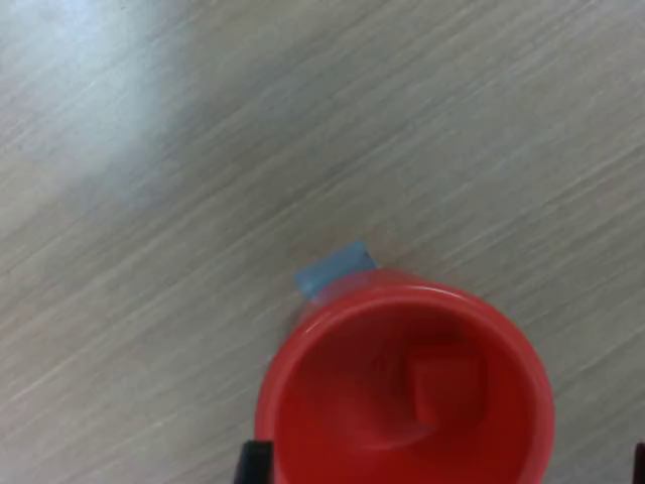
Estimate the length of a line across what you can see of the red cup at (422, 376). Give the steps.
Physical span: about 8.8 cm
Opposite edges: (266, 376), (546, 376)
Span in the image = 546 - 266 = 280 px
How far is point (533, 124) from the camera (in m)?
0.26
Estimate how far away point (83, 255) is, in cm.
25.9
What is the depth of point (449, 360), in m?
0.24
